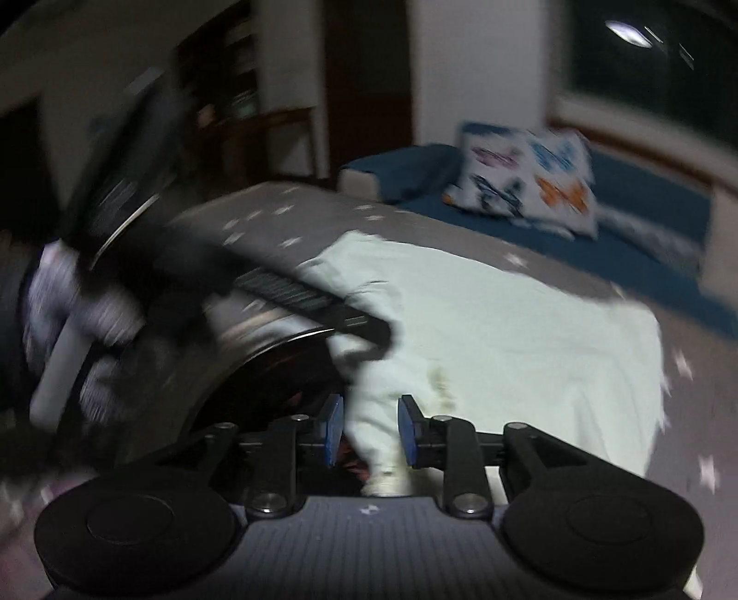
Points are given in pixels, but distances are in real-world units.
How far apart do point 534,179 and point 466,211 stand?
33.4 cm

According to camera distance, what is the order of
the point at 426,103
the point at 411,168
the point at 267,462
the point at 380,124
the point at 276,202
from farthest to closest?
1. the point at 380,124
2. the point at 426,103
3. the point at 411,168
4. the point at 276,202
5. the point at 267,462

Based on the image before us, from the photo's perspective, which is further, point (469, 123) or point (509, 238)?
point (469, 123)

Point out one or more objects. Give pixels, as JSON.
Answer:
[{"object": "garment", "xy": [373, 438]}]

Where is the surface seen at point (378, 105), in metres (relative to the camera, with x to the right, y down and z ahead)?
(0.074, -1.470, 2.030)

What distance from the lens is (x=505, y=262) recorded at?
376 mm

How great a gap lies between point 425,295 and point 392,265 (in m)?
0.063

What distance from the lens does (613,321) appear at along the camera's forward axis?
0.265 metres

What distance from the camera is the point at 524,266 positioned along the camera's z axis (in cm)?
36.9

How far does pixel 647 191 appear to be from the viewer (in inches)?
42.37

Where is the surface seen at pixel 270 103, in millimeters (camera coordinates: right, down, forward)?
(-887, -1978, 2590)

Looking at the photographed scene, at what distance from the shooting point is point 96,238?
0.109 m

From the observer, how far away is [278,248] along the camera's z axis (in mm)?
424

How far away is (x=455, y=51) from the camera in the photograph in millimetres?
1455

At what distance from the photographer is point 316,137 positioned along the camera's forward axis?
8.219ft

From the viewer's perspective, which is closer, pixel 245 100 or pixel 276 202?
pixel 276 202

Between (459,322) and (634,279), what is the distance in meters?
1.131

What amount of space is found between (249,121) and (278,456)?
261.1cm
